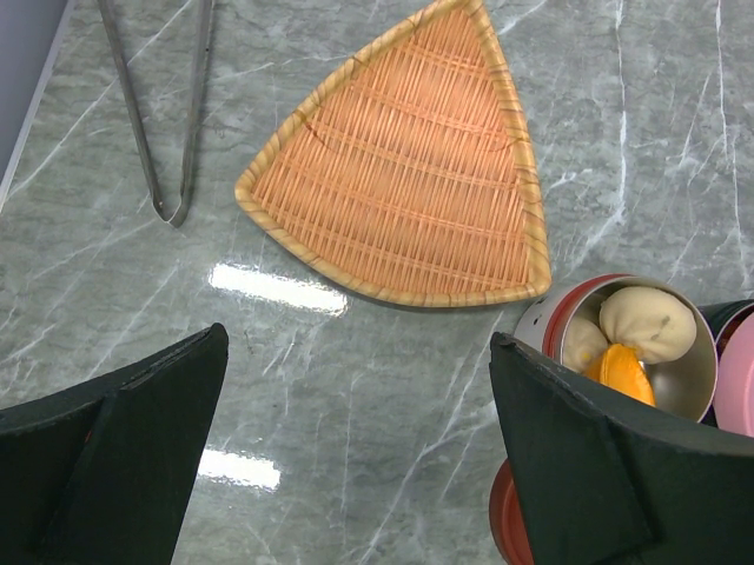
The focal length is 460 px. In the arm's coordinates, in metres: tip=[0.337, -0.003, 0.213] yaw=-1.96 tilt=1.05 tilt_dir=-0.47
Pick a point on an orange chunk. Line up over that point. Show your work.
Orange chunk: pixel (621, 371)
Going straight down, the gripper lands at: (332, 352)
Error right in the picture ≈ 0.186 m
Error up in the picture ≈ -0.011 m
Picture right, in the arm's axes = (cos(yaw), sin(yaw)) = (cos(-1.96), sin(-1.96)) = (-0.379, -0.925)
Picture up, in the arm's axes = (-sin(yaw), cos(yaw)) = (0.925, -0.379)
Move = error right × picture right + error up × picture up = 0.186 × (-0.379, -0.925) + (-0.011) × (0.925, -0.379) = (-0.081, -0.168) m
Goal = tip + move = (0.337, -0.003) + (-0.081, -0.168) = (0.256, -0.171) m
Length of the move = √((-0.081)² + (-0.168)²) = 0.187 m
Lined up to begin with (within 0.02 m)? 0.187 ≥ 0.02, so no
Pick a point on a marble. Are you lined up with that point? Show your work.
Marble: pixel (355, 390)
Going straight down, the gripper lands at: (332, 352)
Error right in the picture ≈ 0.018 m
Error up in the picture ≈ -0.027 m
Picture right, in the arm's axes = (cos(yaw), sin(yaw)) = (cos(-1.96), sin(-1.96)) = (-0.379, -0.925)
Picture up, in the arm's axes = (-sin(yaw), cos(yaw)) = (0.925, -0.379)
Move = error right × picture right + error up × picture up = 0.018 × (-0.379, -0.925) + (-0.027) × (0.925, -0.379) = (-0.032, -0.006) m
Goal = tip + move = (0.337, -0.003) + (-0.032, -0.006) = (0.305, -0.009) m
Length of the move = √((-0.032)² + (-0.006)²) = 0.033 m
Lined up (within 0.02 m)? 0.033 ≥ 0.02, so no
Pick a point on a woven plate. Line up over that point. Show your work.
Woven plate: pixel (412, 177)
Going straight down, the gripper lands at: (332, 352)
Error right in the picture ≈ 0.059 m
Error up in the picture ≈ 0.136 m
Picture right, in the arm's axes = (cos(yaw), sin(yaw)) = (cos(-1.96), sin(-1.96)) = (-0.379, -0.925)
Picture up, in the arm's axes = (-sin(yaw), cos(yaw)) = (0.925, -0.379)
Move = error right × picture right + error up × picture up = 0.059 × (-0.379, -0.925) + 0.136 × (0.925, -0.379) = (0.103, -0.106) m
Goal = tip + move = (0.337, -0.003) + (0.103, -0.106) = (0.440, -0.109) m
Length of the move = √(0.103² + (-0.106)²) = 0.148 m
Lined up to begin with (within 0.02 m)? 0.148 ≥ 0.02, so no
